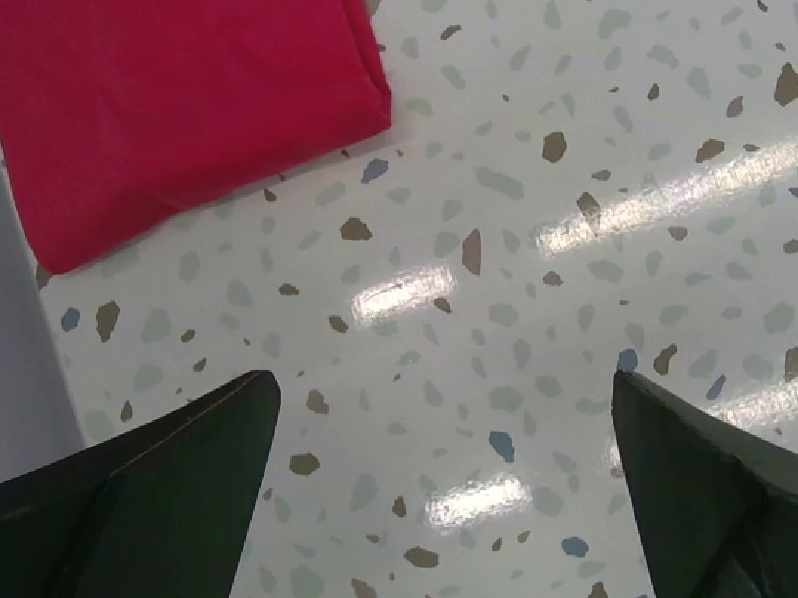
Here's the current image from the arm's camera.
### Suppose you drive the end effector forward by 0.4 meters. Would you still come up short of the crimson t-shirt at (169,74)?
no

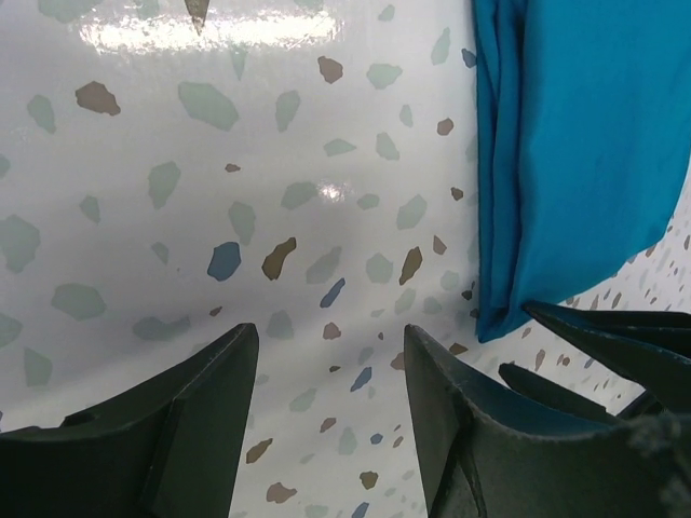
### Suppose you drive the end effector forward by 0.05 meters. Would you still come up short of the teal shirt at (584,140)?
yes

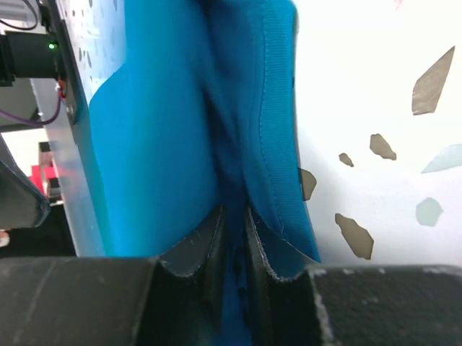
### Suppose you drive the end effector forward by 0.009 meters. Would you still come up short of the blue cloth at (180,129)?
yes

